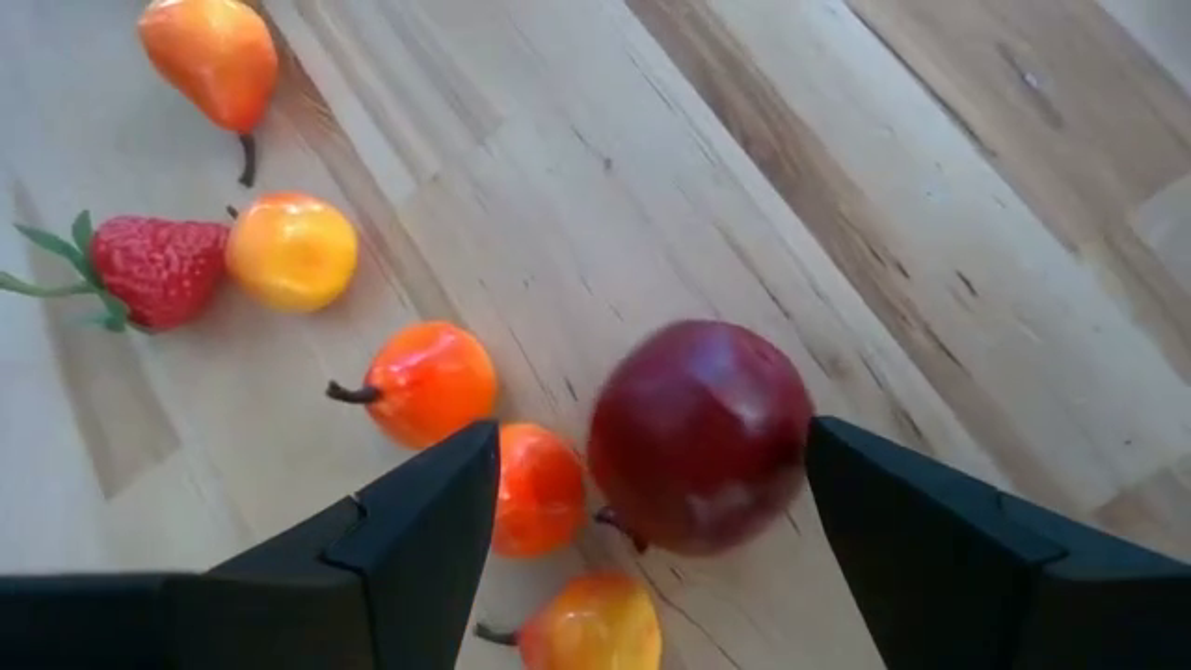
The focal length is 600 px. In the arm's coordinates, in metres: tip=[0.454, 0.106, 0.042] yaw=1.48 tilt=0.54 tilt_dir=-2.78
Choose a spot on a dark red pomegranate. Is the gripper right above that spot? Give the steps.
Dark red pomegranate: at (700, 419)
Where the gripper would land: (669, 437)
Error right in the image ≈ 0.006 m
Error up in the image ≈ 0.003 m
Image right, in the arm's axes = (cos(yaw), sin(yaw)) = (cos(1.48), sin(1.48)) = (0.091, 0.996)
Image up, in the arm's axes = (-sin(yaw), cos(yaw)) = (-0.996, 0.091)
Move = error right × image right + error up × image up = 0.006 × (0.091, 0.996) + 0.003 × (-0.996, 0.091) = (-0.002, 0.006) m
New position = tip + move = (0.454, 0.106) + (-0.002, 0.006) = (0.452, 0.112) m
Distance to move = √((-0.002)² + 0.006²) = 0.006 m
Lined up (within 0.02 m)? 0.006 < 0.02, so yes
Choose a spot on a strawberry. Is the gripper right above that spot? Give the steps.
Strawberry: at (146, 261)
Where the gripper would land: (669, 437)
Error right in the image ≈ -0.141 m
Error up in the image ≈ 0.043 m
Image right, in the arm's axes = (cos(yaw), sin(yaw)) = (cos(1.48), sin(1.48)) = (0.091, 0.996)
Image up, in the arm's axes = (-sin(yaw), cos(yaw)) = (-0.996, 0.091)
Move = error right × image right + error up × image up = -0.141 × (0.091, 0.996) + 0.043 × (-0.996, 0.091) = (-0.056, -0.137) m
New position = tip + move = (0.454, 0.106) + (-0.056, -0.137) = (0.398, -0.031) m
Distance to move = √((-0.056)² + (-0.137)²) = 0.148 m
Lined up (within 0.02 m)? 0.148 ≥ 0.02, so no
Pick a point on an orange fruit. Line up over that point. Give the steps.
Orange fruit: at (291, 242)
Where the gripper would land: (669, 437)
Error right in the image ≈ -0.098 m
Error up in the image ≈ 0.046 m
Image right, in the arm's axes = (cos(yaw), sin(yaw)) = (cos(1.48), sin(1.48)) = (0.091, 0.996)
Image up, in the arm's axes = (-sin(yaw), cos(yaw)) = (-0.996, 0.091)
Move = error right × image right + error up × image up = -0.098 × (0.091, 0.996) + 0.046 × (-0.996, 0.091) = (-0.055, -0.093) m
New position = tip + move = (0.454, 0.106) + (-0.055, -0.093) = (0.399, 0.013) m
Distance to move = √((-0.055)² + (-0.093)²) = 0.108 m
Lined up before the move (within 0.02 m)? 0.108 ≥ 0.02, so no
